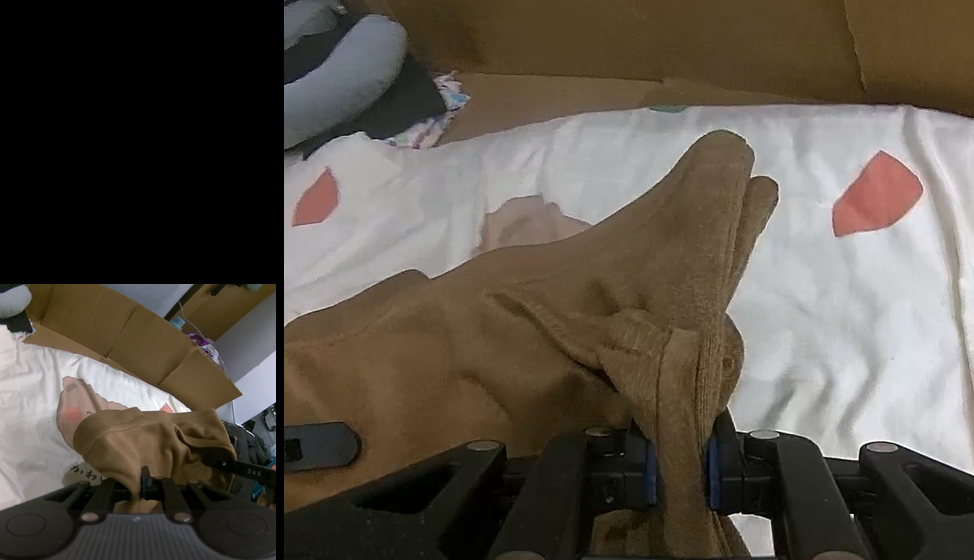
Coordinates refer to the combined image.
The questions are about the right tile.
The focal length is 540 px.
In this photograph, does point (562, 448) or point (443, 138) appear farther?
point (443, 138)

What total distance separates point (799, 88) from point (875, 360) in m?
0.269

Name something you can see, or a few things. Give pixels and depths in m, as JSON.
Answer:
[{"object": "bed cover", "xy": [944, 296], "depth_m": 0.284}, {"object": "grey neck pillow", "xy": [317, 77], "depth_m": 0.571}]

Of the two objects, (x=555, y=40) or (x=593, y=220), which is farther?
(x=555, y=40)

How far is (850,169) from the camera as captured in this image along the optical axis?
14.36 inches

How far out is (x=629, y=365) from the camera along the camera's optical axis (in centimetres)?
11.5

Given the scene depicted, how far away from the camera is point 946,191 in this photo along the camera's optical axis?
1.023 feet

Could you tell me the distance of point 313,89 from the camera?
56.8 centimetres

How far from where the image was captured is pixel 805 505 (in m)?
0.068

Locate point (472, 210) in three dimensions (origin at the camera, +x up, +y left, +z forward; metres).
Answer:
(0.064, 0.146, 0.488)

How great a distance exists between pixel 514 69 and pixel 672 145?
326 millimetres

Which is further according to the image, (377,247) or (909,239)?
(377,247)

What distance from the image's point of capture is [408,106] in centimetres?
63.7

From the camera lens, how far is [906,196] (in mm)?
331

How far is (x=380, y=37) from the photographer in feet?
1.992

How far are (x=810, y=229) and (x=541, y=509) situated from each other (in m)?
0.317

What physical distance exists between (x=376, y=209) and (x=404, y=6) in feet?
1.007

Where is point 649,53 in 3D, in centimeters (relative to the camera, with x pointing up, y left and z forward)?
(22.8, -1.6, 51.5)
